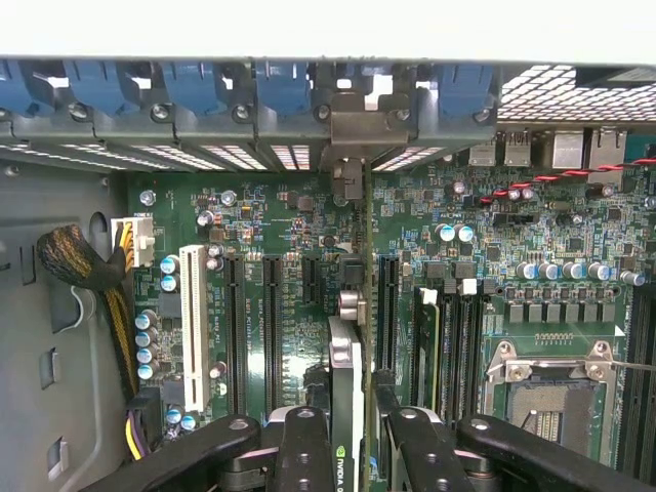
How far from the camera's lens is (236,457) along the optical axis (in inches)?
3.58

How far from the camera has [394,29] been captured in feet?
0.202

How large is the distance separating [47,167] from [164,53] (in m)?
0.125

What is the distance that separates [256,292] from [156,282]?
5.3cm

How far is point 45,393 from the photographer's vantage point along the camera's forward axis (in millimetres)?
156

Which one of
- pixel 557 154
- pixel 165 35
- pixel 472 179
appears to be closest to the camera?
pixel 165 35

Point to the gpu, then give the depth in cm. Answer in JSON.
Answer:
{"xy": [347, 361], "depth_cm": 14.0}

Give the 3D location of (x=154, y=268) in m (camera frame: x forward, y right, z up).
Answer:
(0.212, -0.091, -0.009)

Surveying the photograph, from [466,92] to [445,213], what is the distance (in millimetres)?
129

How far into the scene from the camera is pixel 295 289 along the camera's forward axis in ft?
0.710

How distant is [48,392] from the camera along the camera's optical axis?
0.157 meters

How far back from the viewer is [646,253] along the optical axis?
221 millimetres

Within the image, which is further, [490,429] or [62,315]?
[62,315]

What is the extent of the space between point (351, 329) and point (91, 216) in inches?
5.18

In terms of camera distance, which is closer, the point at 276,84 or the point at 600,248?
the point at 276,84

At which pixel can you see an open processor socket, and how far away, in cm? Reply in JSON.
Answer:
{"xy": [554, 384], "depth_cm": 22.6}

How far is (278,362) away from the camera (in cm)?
22.0

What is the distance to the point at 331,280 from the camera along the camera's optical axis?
216 millimetres

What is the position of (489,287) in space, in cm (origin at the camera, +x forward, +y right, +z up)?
(20.4, 8.2, -1.8)
